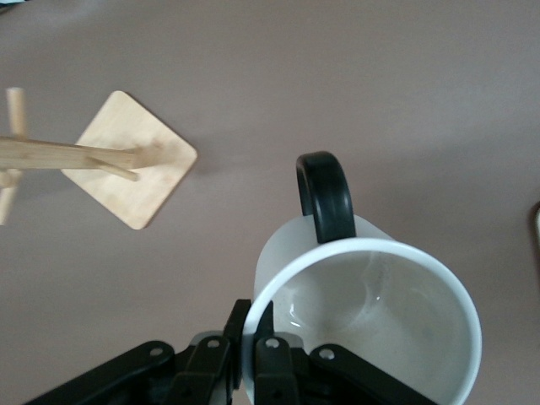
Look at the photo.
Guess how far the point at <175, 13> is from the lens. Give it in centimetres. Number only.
48.6
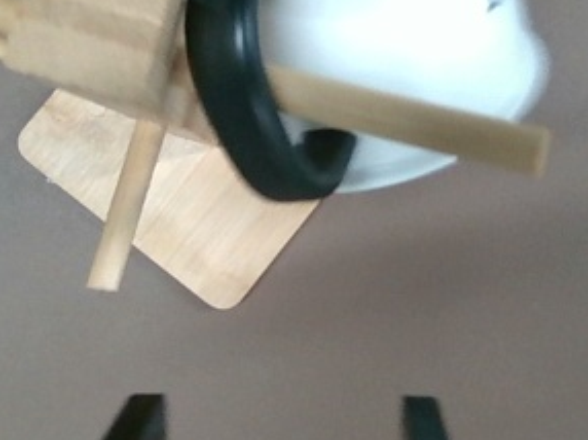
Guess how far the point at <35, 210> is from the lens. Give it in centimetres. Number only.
47.4
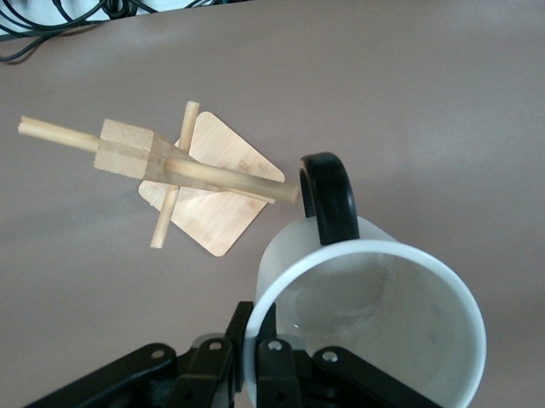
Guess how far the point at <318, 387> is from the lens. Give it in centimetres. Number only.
10.7
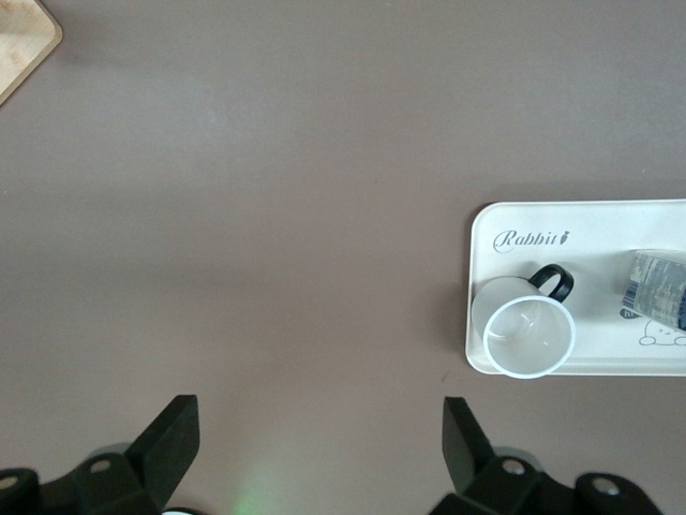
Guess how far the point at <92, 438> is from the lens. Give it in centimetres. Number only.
62.2
